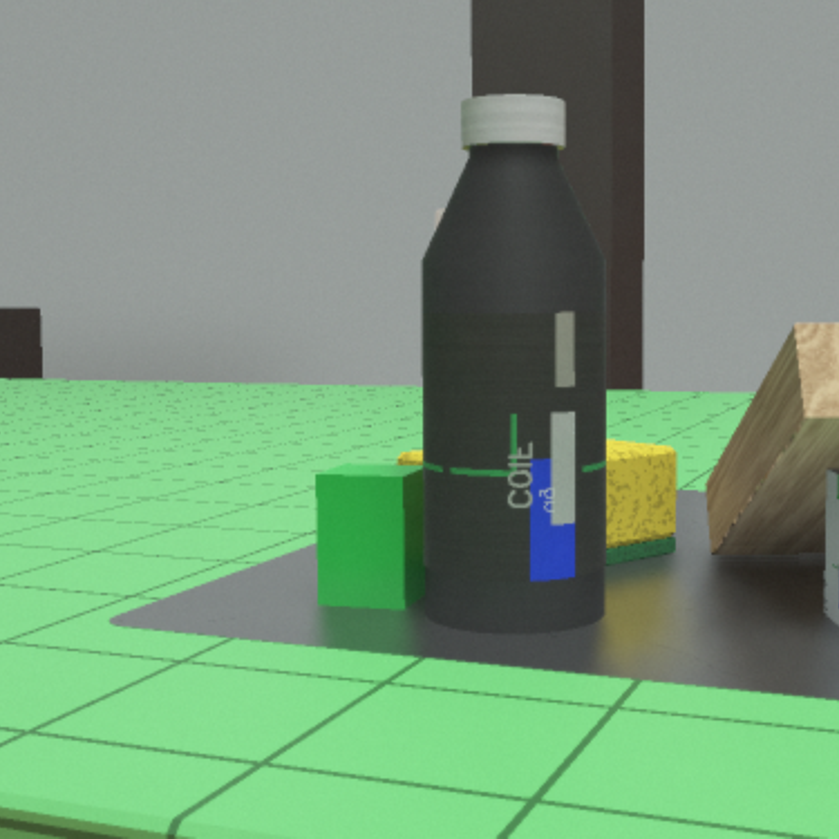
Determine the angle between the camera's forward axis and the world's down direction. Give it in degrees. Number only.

85

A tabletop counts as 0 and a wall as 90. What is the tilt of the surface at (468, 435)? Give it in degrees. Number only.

90

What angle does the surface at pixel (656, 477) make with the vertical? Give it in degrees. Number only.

0

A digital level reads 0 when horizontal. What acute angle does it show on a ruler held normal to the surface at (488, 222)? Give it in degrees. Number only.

25

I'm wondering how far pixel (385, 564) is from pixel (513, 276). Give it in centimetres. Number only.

9.9

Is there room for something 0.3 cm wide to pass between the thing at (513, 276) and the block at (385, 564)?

Yes.

